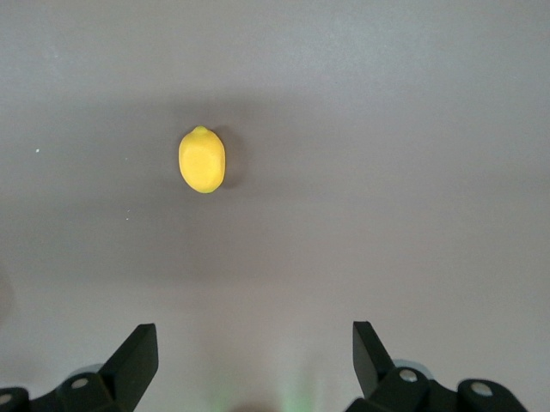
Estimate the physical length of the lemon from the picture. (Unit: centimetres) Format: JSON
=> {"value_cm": 9.0}
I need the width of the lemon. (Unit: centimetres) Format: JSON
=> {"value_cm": 6.1}
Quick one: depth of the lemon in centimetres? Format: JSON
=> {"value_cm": 44.0}
